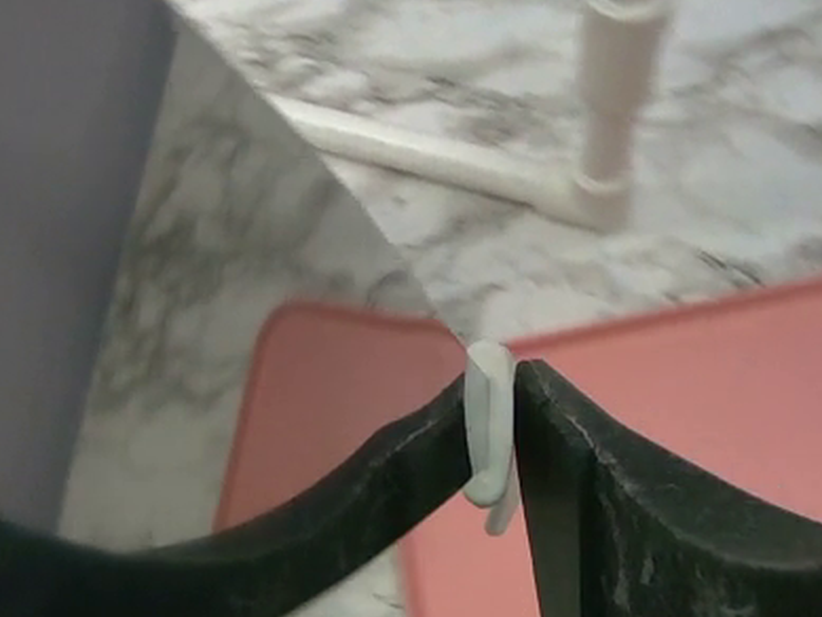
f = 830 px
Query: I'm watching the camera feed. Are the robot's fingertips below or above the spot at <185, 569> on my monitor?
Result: above
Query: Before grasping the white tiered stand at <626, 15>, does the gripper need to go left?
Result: no
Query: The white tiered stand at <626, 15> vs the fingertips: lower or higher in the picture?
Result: higher
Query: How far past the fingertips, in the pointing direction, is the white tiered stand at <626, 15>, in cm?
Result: 19.3
